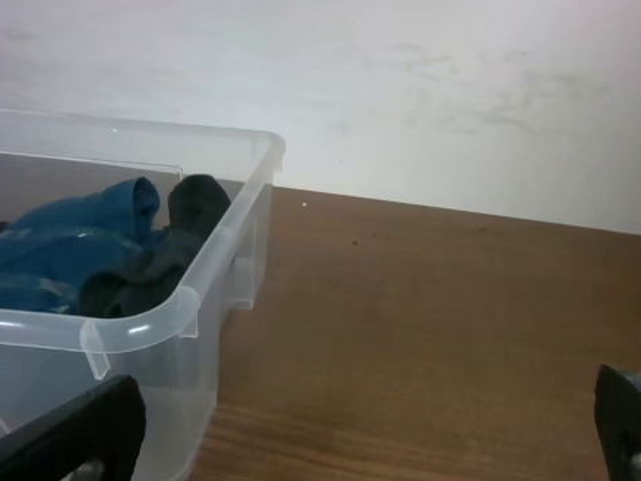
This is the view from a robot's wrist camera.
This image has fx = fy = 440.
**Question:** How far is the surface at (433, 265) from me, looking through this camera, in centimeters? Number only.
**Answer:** 48.2

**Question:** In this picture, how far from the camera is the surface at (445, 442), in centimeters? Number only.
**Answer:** 28.4

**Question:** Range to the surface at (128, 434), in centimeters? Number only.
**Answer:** 8.5

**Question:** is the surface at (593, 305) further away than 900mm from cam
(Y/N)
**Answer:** N

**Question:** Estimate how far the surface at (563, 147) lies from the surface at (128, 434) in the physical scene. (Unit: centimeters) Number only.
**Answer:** 60.0

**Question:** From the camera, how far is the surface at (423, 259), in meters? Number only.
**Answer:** 0.490

